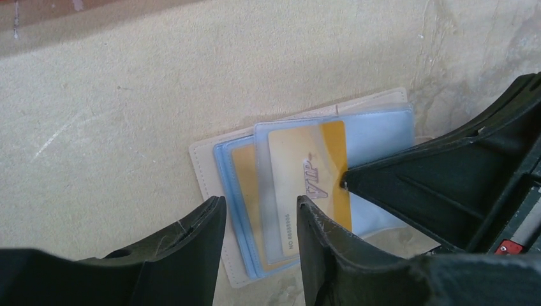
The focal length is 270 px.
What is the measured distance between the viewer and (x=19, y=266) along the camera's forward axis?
32 mm

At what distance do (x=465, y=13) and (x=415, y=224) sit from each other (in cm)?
17.5

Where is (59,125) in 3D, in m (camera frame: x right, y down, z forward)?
(-0.117, -0.017, 0.147)

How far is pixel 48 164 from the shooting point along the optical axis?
148mm

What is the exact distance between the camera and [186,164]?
0.554 ft

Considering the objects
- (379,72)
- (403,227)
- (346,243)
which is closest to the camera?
(346,243)

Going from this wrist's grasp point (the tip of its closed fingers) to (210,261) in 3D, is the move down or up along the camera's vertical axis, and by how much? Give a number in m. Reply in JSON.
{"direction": "down", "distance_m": 0.018}

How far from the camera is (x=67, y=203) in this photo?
0.502 feet

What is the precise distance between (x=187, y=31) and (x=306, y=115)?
0.295 feet

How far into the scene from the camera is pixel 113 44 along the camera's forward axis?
0.490ft

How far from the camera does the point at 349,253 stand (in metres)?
0.072

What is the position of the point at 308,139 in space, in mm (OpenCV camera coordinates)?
(23, -11, 185)

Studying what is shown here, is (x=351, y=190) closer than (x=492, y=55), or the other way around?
(x=351, y=190)

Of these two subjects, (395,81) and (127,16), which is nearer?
(127,16)

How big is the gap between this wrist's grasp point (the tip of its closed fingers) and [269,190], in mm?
35

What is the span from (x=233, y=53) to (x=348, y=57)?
0.263 feet

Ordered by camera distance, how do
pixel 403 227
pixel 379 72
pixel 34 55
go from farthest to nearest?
pixel 403 227 > pixel 379 72 > pixel 34 55

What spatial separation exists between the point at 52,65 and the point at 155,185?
0.082 meters

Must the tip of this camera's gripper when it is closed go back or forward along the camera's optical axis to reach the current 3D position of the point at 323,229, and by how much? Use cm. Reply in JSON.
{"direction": "back", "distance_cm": 5.4}

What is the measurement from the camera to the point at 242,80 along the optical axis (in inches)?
6.77

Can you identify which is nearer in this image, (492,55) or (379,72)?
(379,72)

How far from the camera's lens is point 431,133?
0.220m

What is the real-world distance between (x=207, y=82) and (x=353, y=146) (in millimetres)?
108

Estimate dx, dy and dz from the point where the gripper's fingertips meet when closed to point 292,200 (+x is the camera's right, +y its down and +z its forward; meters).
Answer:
(0.020, 0.006, 0.039)

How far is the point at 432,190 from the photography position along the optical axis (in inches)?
6.26

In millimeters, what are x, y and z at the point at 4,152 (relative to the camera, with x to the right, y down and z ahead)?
(-141, -2, 142)

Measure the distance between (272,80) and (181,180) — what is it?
86 mm
